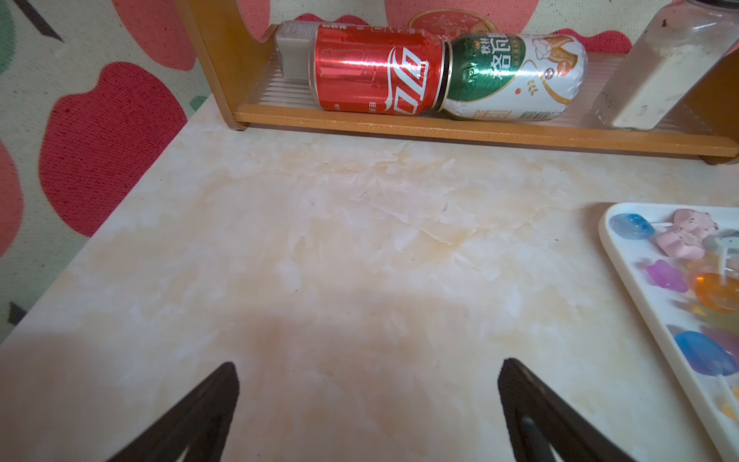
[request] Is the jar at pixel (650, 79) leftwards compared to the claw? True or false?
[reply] False
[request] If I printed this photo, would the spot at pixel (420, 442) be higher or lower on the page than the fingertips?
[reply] Lower
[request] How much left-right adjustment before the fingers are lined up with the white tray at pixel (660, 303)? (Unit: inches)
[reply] Right by 7.6 in
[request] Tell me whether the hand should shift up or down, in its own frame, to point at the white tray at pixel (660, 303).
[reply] Down
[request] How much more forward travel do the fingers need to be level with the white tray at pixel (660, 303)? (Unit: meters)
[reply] 0.066 m
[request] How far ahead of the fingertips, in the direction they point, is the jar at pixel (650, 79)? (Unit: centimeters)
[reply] 17.9 cm
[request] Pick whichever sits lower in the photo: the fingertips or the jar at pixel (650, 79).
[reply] The fingertips
